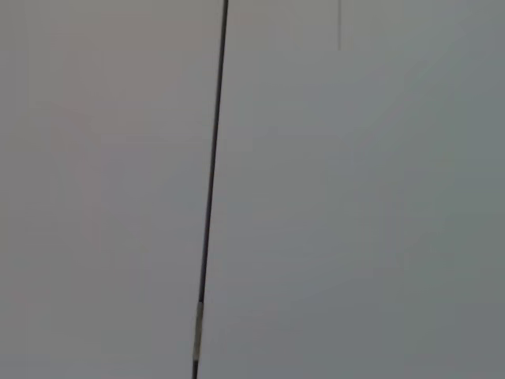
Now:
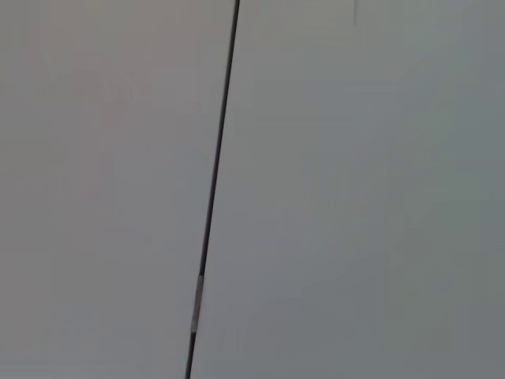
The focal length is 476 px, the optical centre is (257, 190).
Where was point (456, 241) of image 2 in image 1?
[454, 253]
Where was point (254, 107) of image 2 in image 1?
[245, 131]
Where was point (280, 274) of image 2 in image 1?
[279, 296]
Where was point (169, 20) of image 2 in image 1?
[157, 50]
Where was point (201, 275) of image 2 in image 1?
[201, 301]
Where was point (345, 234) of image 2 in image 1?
[342, 252]
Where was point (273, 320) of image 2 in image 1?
[275, 343]
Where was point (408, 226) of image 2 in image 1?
[404, 240]
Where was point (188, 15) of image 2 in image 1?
[175, 44]
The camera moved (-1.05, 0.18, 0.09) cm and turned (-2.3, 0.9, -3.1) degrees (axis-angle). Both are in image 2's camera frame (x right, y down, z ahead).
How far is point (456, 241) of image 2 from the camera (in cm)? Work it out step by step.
Match in image 1: (454, 253)
Lens distortion: small
Corrected for the turn = (454, 253) rotated by (2.3, -0.9, 3.1) degrees = (441, 244)
Disparity in x = 441 - 456 = -15 px
Pixels from centre = 441 - 257 = 184 px
Depth = (focal length * move right - pixels from centre * move ahead) / disparity = (476 * (-1.05) - 184 * 0.09) / (-15) = (-499.8 - 16.56) / (-15) = -516.36 / (-15) = 34.4 cm
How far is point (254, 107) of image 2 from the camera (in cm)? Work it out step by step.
Match in image 1: (245, 131)
Lens distortion: small
Corrected for the turn = (245, 131) rotated by (2.3, -0.9, 3.1) degrees = (241, 111)
Disparity in x = 241 - 254 = -13 px
Pixels from centre = 241 - 257 = -16 px
Depth = (focal length * move right - pixels from centre * move ahead) / disparity = (476 * (-1.05) - (-16) * 0.09) / (-13) = (-499.8 - (-1.44)) / (-13) = -498.36 / (-13) = 38.3 cm
